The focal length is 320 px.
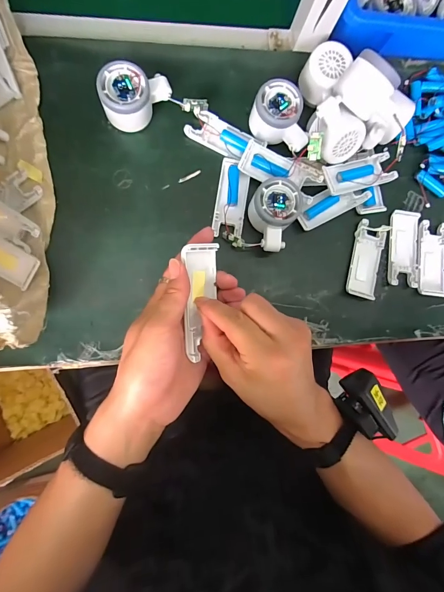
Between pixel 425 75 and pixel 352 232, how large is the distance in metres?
0.269

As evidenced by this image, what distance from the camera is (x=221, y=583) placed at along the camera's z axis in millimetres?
242

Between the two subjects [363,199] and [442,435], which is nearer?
[363,199]

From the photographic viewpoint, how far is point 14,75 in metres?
0.392

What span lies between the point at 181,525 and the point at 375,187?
0.473m

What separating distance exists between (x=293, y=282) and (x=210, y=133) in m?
0.224

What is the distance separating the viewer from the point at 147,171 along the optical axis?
41.8 centimetres

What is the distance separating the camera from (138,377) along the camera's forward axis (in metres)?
0.241

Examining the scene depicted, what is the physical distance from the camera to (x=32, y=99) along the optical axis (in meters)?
0.402

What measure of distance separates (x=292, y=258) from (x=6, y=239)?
1.144 feet

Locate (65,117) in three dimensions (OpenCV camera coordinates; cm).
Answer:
(-19.8, -22.5, 40.9)

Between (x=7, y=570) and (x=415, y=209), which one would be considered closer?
(x=7, y=570)

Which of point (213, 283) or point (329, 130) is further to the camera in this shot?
point (329, 130)

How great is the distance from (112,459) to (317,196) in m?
0.374

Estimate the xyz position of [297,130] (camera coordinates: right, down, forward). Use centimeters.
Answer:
(9.8, -21.4, 42.0)

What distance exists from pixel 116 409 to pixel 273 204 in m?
0.278

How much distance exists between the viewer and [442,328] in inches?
18.22

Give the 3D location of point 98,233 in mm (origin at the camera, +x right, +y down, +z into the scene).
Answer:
(-154, -78, 404)

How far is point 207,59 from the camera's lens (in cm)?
43.7

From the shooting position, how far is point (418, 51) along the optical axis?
0.463 m

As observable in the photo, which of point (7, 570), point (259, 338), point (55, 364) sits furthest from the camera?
point (55, 364)

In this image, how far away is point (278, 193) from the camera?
38.8cm

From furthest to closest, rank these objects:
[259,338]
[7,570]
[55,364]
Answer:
[55,364]
[7,570]
[259,338]
